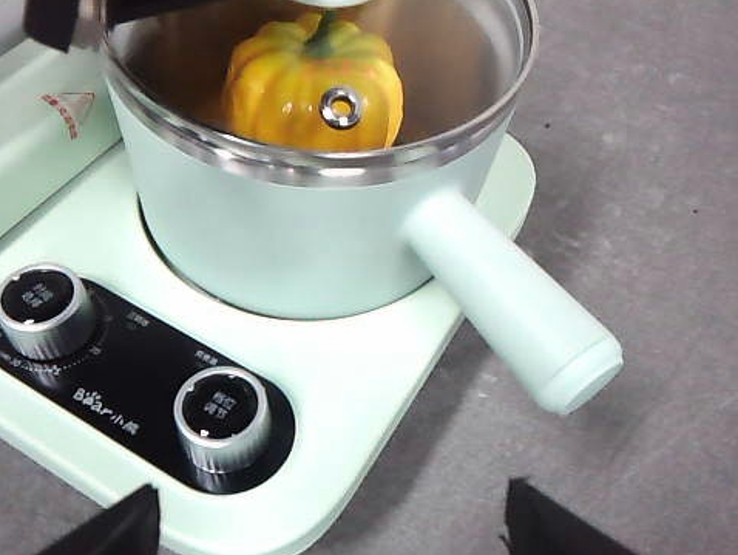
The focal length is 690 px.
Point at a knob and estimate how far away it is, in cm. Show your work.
Position in the image: (45, 313)
Edge pixels: (23, 268), (67, 355)
Size in pixels = √((67 − 23)² + (355 − 268)²) = 97 px
Real size ≈ 3.8 cm
Depth = focal length × real size / size in pixels = 690 × 3.8 / 97 = 27.0 cm
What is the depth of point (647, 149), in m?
0.441
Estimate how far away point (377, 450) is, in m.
0.265
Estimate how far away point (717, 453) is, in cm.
32.3
